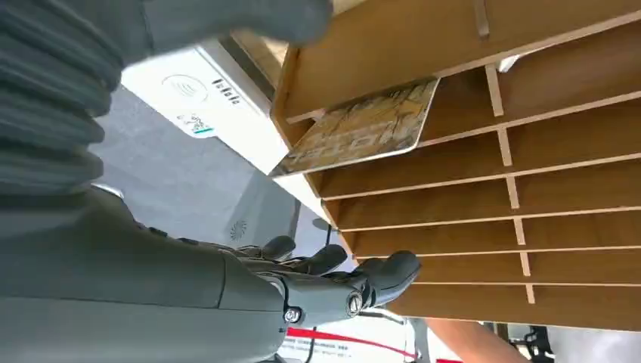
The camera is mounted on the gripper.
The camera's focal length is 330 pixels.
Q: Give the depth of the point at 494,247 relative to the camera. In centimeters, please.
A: The depth is 18.1 cm.
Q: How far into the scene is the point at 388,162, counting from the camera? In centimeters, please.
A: The camera is 18.3 cm from the point at 388,162.
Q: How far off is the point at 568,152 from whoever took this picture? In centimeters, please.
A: It's roughly 13.9 cm from the lens.
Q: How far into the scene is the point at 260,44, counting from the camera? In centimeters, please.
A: Its depth is about 21.8 cm.
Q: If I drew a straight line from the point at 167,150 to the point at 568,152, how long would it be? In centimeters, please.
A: Approximately 215.0 cm.
